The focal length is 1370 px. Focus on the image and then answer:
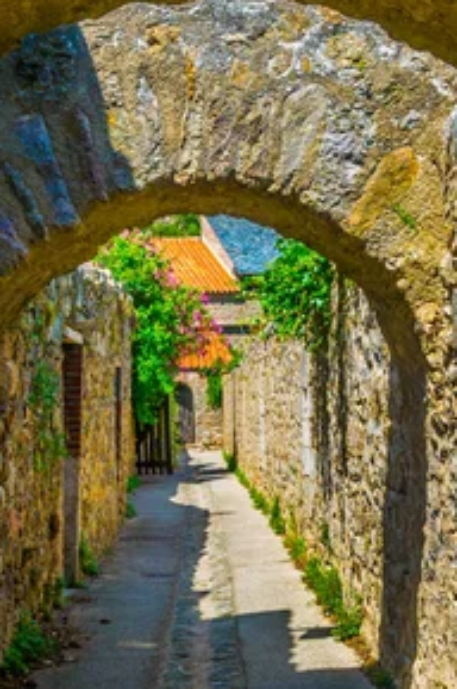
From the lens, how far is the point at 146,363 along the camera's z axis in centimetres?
2115

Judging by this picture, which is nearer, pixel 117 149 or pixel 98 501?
pixel 117 149

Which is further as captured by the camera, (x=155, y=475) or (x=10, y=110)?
(x=155, y=475)

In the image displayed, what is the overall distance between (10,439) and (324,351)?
3.21 m

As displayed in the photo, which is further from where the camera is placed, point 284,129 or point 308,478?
point 308,478

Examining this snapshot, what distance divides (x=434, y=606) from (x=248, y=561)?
6463 millimetres

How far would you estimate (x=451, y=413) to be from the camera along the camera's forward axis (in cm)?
537

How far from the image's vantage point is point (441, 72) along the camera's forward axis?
18.7 feet

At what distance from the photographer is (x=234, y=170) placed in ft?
18.2

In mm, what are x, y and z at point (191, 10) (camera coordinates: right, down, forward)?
(-150, -1341, 5659)

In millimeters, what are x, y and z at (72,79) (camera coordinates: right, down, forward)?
(-627, -1056, 5589)

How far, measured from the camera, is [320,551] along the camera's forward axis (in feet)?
33.3

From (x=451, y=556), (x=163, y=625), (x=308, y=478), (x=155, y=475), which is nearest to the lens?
(x=451, y=556)

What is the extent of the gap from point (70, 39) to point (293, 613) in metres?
4.58

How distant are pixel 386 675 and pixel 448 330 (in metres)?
2.01

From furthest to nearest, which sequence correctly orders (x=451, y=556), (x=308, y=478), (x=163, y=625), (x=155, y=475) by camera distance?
(x=155, y=475), (x=308, y=478), (x=163, y=625), (x=451, y=556)

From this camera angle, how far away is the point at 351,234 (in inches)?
219

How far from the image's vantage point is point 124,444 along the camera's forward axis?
18249mm

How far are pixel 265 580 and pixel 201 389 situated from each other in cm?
2670

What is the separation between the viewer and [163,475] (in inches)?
1033

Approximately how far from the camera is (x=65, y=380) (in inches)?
444

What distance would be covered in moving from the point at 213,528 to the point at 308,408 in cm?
473

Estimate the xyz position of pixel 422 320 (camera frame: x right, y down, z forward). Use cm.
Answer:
(79, -9, 559)
